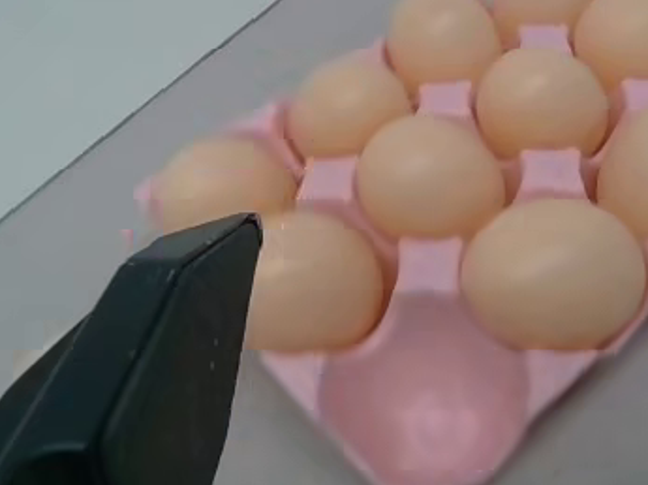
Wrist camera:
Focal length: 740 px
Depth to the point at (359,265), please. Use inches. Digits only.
7.3
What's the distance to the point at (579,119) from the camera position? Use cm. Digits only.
20.4
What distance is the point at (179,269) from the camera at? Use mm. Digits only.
80
